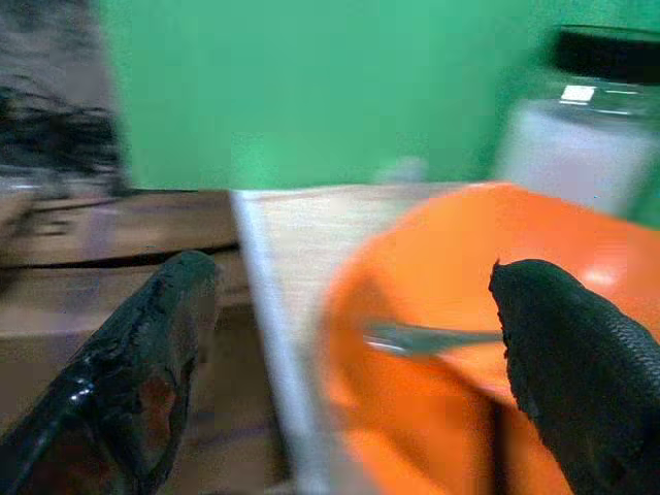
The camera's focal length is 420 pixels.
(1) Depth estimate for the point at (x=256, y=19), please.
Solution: Approx. 31.2 cm
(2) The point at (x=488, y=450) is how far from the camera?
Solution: Approx. 17.6 cm
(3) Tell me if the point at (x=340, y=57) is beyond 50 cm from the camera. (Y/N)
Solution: N
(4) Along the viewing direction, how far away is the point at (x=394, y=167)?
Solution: Approx. 38.4 cm
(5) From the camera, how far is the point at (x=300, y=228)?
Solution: Approx. 33.2 cm
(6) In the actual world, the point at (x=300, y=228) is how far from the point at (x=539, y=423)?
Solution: Approx. 26.3 cm
